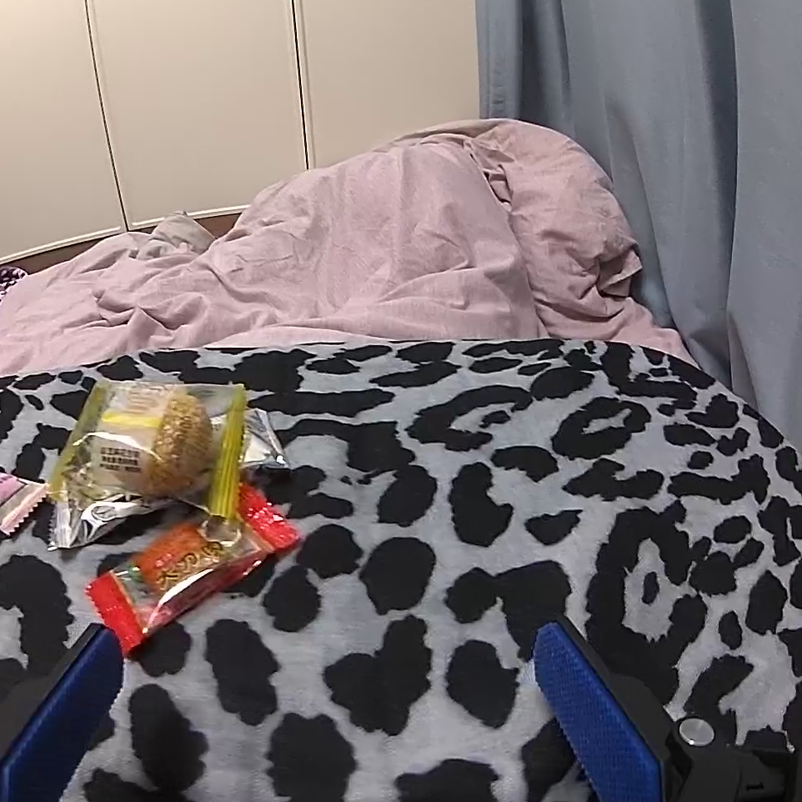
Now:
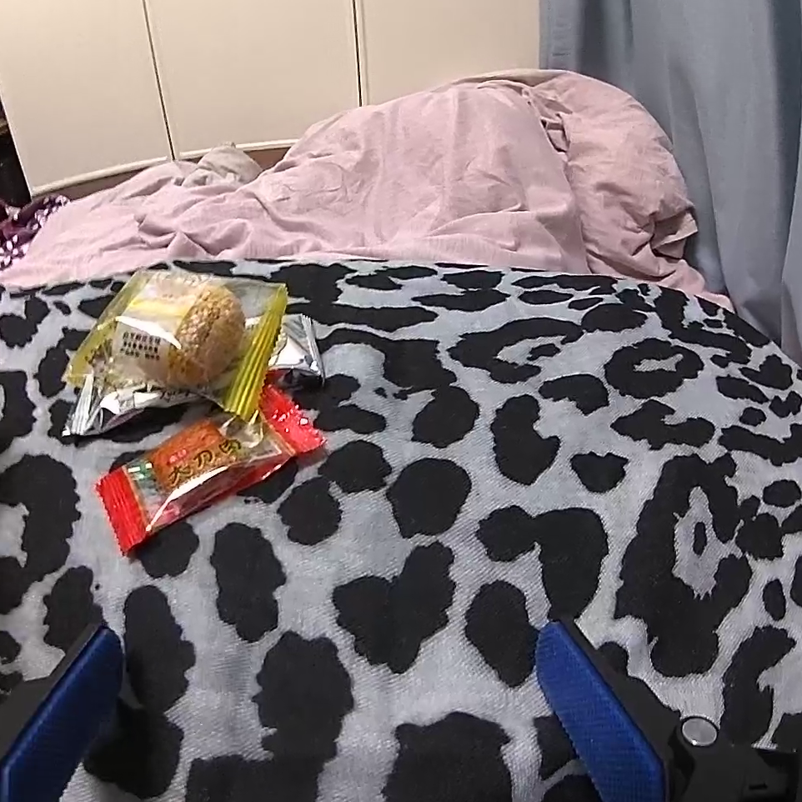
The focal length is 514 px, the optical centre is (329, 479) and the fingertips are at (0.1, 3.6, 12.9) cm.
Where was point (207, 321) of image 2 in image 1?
[181, 430]
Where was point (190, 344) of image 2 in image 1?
[168, 455]
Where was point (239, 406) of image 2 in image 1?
[217, 509]
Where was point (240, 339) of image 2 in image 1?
[210, 442]
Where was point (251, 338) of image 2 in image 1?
[220, 440]
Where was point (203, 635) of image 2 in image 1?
[210, 725]
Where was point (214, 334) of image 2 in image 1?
[189, 443]
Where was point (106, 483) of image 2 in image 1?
[96, 587]
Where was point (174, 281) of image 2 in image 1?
[142, 391]
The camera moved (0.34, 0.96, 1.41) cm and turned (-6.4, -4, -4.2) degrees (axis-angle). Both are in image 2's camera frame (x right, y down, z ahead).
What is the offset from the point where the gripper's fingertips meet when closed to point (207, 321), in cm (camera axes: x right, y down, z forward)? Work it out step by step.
In image 1: (181, 430)
Lens distortion: too large to triangulate
Estimated depth ≈ 15.0 cm
Right of the camera ≈ -3.8 cm
Down from the camera ≈ -4.9 cm
Offset = (right, down, depth) - fingertips = (-3.8, -4.9, 15.0) - (0.1, 3.6, 12.9) = (-3.9, -8.5, 2.1) cm
Between the fingers? no
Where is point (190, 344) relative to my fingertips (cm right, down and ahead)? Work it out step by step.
In image 1: (168, 455)
Lens distortion: too large to triangulate
Estimated depth ≈ 14.6 cm
Right of the camera ≈ -4.2 cm
Down from the camera ≈ -4.0 cm
Offset = (right, down, depth) - fingertips = (-4.2, -4.0, 14.6) - (0.1, 3.6, 12.9) = (-4.3, -7.6, 1.7) cm
Between the fingers? no
